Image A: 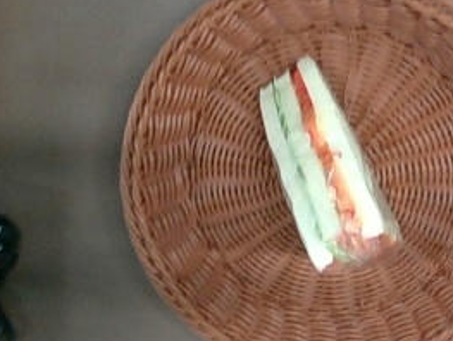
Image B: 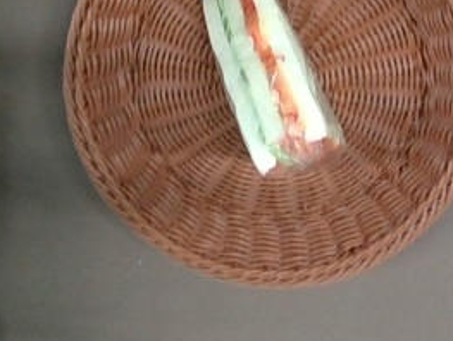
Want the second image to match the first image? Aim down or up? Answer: up
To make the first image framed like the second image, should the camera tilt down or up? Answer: down
